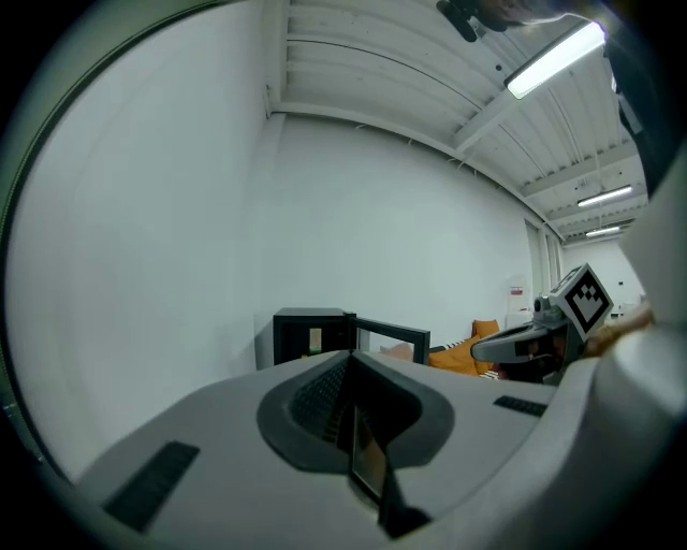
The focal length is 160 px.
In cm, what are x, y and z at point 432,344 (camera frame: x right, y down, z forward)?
(75.8, 62.4, 126.2)

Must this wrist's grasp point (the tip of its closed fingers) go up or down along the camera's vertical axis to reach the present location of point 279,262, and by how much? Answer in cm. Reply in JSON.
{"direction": "up", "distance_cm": 12.6}

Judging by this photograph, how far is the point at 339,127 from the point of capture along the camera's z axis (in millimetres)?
1269

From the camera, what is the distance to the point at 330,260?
44.27 inches

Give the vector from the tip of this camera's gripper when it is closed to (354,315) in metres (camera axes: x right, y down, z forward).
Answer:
(0.034, 0.140, 0.624)

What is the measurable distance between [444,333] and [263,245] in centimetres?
167.0

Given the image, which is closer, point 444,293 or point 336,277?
point 336,277

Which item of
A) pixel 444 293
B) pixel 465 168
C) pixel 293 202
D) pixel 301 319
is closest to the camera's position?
pixel 301 319

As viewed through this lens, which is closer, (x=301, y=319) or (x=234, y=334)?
(x=301, y=319)

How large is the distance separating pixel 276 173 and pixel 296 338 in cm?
118.8

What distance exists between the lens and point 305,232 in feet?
3.610

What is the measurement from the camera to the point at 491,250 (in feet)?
5.304

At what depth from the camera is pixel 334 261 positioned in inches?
44.53

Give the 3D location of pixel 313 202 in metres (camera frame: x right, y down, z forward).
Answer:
(-0.236, -0.528, 1.137)

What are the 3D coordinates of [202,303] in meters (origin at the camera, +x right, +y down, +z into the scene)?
(-0.667, 0.140, 0.604)

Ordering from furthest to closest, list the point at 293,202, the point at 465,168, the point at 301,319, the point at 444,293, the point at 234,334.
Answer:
the point at 465,168
the point at 444,293
the point at 293,202
the point at 234,334
the point at 301,319

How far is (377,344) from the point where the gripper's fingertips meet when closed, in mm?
555

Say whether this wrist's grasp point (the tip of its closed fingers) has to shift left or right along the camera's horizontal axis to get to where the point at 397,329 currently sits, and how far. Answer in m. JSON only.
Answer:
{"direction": "right", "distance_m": 0.161}

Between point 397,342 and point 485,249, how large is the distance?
192.2 cm

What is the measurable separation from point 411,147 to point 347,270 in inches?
62.13

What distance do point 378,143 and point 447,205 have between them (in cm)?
95.2

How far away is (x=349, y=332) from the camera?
2.392 feet

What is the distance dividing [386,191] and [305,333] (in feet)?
4.175

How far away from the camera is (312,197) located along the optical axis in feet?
3.736

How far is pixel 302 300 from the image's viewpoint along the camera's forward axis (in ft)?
3.452

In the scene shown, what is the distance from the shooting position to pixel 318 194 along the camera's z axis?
1150mm

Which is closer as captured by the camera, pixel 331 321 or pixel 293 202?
pixel 331 321
